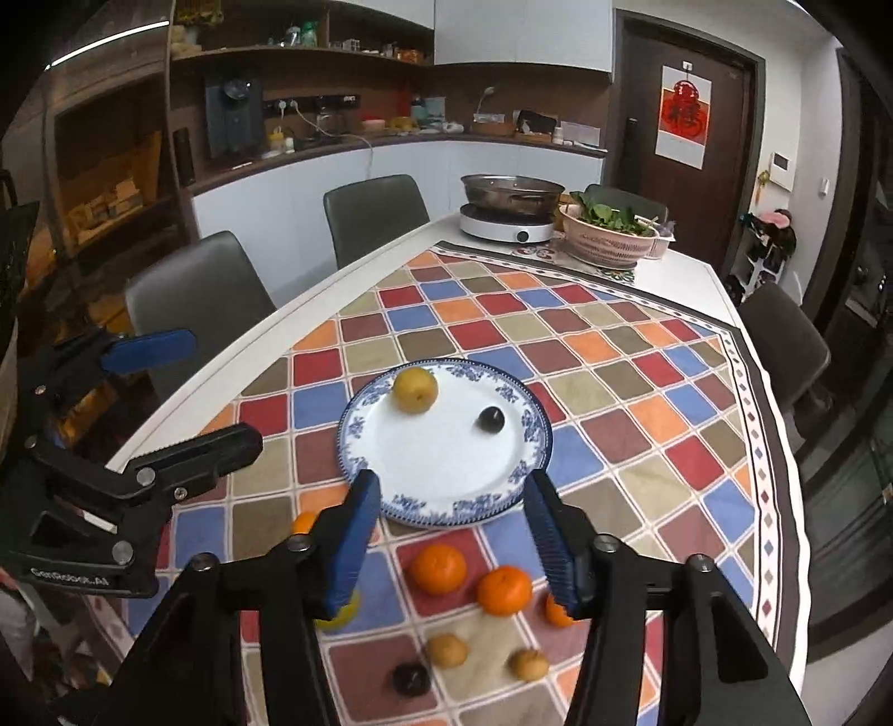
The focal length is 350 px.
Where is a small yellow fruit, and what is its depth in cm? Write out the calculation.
Location: (413, 384)
Endpoints: (415, 367), (415, 413)
Apparent span = 413 - 367 = 46 px
Physical span ≈ 4.8 cm
Depth = focal length * physical span / apparent span = 350 * 4.8 / 46 = 36.5 cm
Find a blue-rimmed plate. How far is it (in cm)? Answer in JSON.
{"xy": [445, 472], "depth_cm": 31.7}
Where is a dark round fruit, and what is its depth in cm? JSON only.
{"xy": [411, 679], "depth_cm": 16.4}
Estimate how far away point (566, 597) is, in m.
0.068
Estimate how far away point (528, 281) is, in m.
0.628
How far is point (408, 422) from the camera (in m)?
0.361
